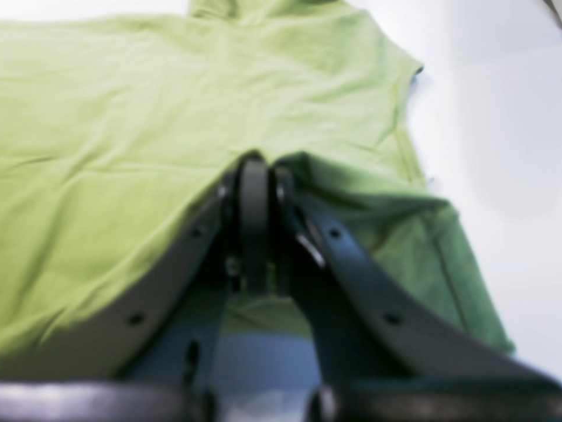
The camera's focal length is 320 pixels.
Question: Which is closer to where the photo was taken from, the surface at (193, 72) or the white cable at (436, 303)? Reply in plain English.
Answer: The camera can't see the white cable from here.

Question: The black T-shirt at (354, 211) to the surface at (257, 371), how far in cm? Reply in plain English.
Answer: I can't find the black T-shirt in this picture.

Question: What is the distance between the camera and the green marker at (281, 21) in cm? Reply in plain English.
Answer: I don't see the green marker anywhere in the frame.

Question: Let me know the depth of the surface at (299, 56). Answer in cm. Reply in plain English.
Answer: Looks like 29 centimetres.

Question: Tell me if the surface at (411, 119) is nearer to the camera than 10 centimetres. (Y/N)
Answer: N.

